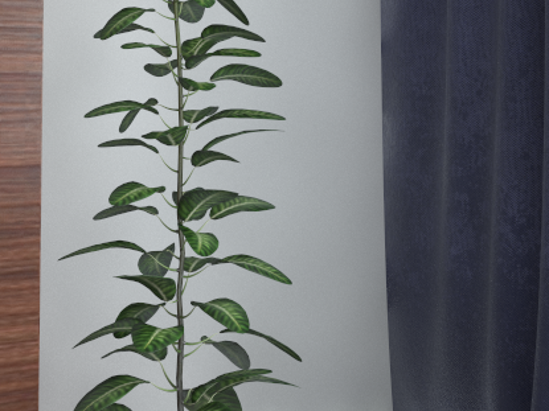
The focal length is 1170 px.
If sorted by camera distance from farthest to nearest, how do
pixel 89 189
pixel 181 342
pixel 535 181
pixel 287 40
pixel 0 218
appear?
pixel 287 40 > pixel 89 189 > pixel 535 181 > pixel 181 342 > pixel 0 218

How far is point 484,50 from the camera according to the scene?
2.67 metres

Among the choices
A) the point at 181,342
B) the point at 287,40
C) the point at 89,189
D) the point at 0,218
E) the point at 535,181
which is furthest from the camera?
the point at 287,40

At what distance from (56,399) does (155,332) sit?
0.70 m

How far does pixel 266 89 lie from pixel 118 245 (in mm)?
779

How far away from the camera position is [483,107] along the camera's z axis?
269 cm

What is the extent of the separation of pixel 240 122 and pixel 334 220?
0.36 metres

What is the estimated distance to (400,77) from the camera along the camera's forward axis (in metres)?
2.96

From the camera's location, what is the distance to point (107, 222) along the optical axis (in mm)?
2766

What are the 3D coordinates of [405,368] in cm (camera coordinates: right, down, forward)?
(33, 41, 304)

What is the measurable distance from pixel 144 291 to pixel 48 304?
0.72ft

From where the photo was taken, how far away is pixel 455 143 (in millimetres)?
2745

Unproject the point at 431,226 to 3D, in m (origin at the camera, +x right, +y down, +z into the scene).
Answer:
(0.39, 0.05, 2.93)

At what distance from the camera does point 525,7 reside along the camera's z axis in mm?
2512

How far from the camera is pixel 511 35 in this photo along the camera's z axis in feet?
8.30

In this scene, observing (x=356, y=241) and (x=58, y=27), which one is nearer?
(x=58, y=27)

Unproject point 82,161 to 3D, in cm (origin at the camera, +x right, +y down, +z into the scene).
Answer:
(-43, -10, 273)

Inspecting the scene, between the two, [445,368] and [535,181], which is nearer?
[535,181]

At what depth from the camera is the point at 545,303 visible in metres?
2.44

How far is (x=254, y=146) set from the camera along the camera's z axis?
292cm

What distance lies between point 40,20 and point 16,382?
1.56 ft

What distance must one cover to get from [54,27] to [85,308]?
633 mm
